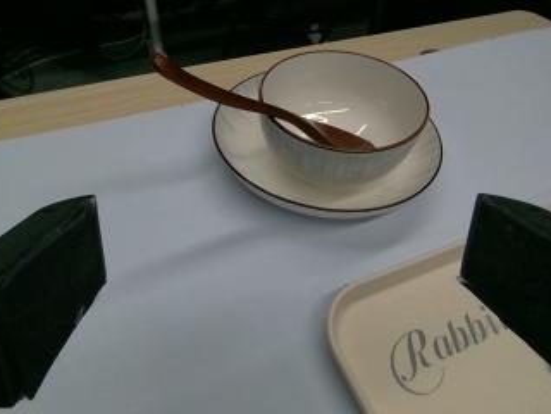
**Question:** Give the 3D distance separating the spot at (x=16, y=213) and the spot at (x=276, y=59). Give it in centimeters. Round it. Just the number.
**Answer:** 33

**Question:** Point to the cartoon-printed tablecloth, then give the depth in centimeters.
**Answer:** not visible

**Question:** How far from the camera would you say the spot at (x=179, y=178) is in centimeters? Round it. Just the number.
**Answer:** 29

**Question:** Find the bowl. Give the pixel, then the depth in centimeters.
**Answer:** (x=343, y=112), 30 cm

